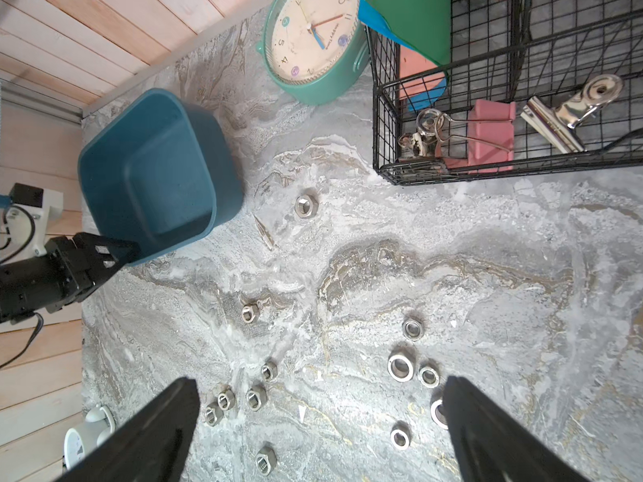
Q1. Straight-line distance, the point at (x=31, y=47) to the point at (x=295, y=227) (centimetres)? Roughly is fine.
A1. Measured point to point, the point at (x=31, y=47) and the point at (x=295, y=227) are 55 cm apart.

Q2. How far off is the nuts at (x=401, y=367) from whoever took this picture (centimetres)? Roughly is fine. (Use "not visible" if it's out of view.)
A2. Measured from the camera, the nuts at (x=401, y=367) is 27 cm away.

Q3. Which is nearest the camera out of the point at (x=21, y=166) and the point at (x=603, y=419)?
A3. Between the point at (x=21, y=166) and the point at (x=603, y=419), the one more in the foreground is the point at (x=603, y=419).

